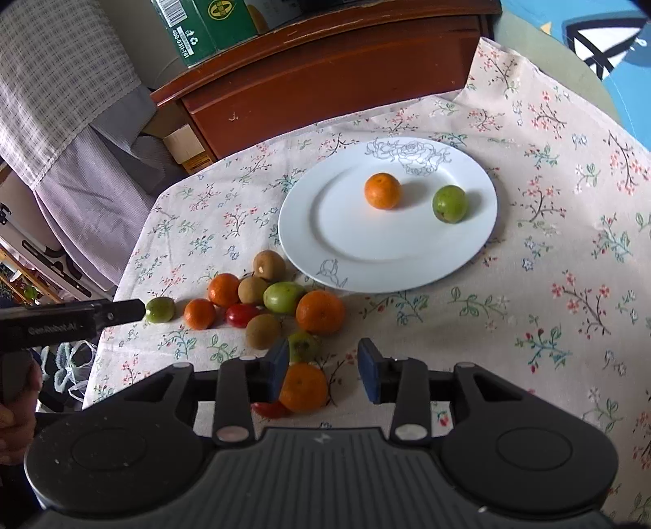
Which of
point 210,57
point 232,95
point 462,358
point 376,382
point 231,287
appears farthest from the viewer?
point 232,95

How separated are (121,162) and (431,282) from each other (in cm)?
59.9

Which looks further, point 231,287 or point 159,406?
point 231,287

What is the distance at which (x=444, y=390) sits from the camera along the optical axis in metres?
0.09

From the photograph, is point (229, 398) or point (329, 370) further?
point (329, 370)

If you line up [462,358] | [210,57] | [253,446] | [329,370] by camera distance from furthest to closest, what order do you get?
[210,57], [329,370], [462,358], [253,446]

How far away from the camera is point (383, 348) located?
0.20m

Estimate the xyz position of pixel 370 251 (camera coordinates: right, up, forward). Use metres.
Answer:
(0.040, 0.018, 0.244)

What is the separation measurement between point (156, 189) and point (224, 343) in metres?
0.49

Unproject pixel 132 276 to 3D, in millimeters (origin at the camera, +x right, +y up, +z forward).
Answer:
(-255, -3, 355)

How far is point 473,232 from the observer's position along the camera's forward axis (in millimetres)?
212

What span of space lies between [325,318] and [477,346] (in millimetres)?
104

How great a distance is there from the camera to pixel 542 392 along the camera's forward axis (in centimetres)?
13.8

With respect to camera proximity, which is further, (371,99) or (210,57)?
(371,99)

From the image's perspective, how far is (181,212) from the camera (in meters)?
0.41

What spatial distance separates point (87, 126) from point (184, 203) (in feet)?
1.00

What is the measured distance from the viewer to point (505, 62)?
240 mm

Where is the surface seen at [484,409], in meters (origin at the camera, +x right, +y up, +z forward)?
(0.039, -0.033, 0.060)

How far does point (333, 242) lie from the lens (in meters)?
0.26

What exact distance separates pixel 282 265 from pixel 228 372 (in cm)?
17.6

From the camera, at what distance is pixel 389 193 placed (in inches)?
9.82

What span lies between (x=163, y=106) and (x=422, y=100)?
36.5 centimetres

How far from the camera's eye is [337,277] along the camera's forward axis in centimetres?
22.9
